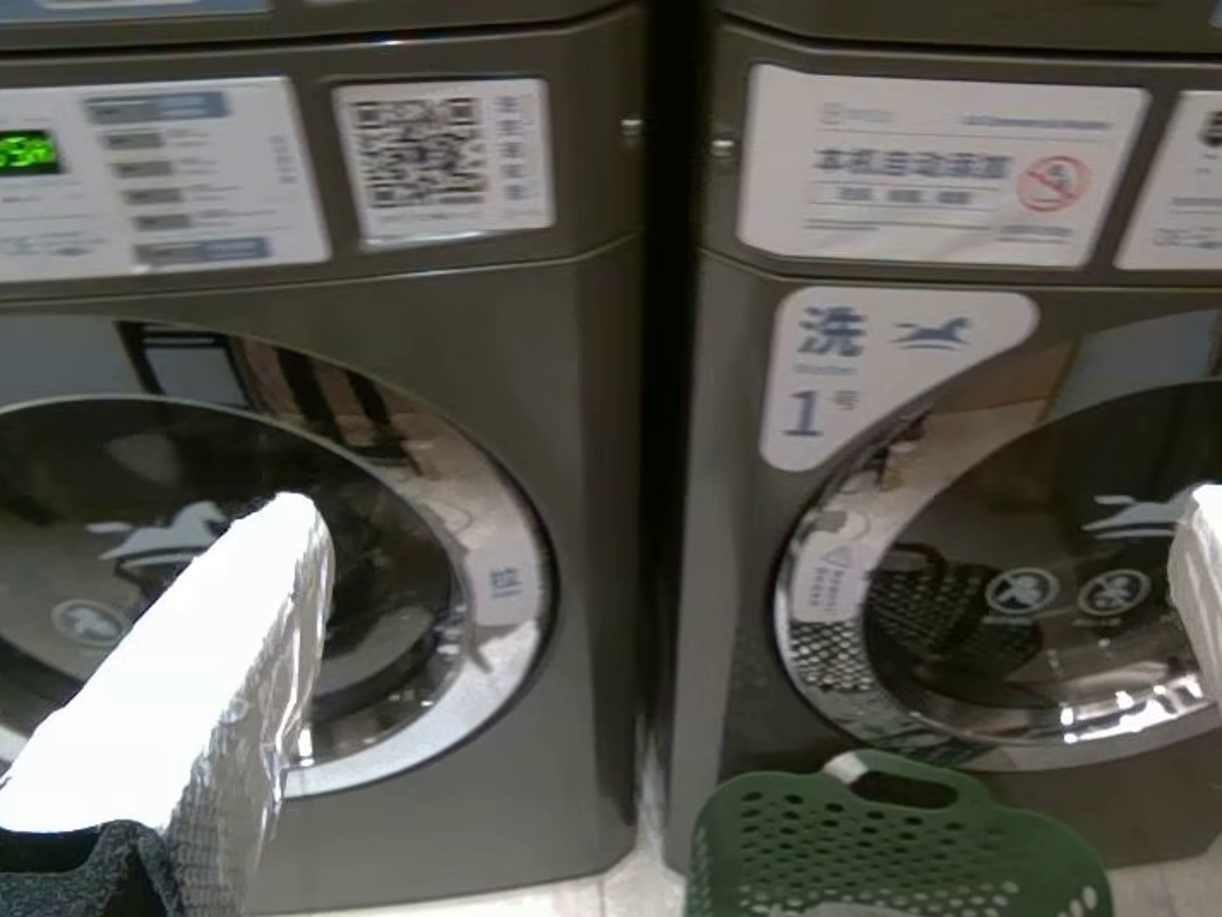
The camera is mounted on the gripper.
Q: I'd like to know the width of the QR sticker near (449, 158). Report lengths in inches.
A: 4.0 inches
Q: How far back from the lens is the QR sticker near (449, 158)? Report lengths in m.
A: 0.578 meters
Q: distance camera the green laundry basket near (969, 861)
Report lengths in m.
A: 1.115 meters
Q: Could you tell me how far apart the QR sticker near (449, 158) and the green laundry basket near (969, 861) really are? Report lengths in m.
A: 0.848 meters
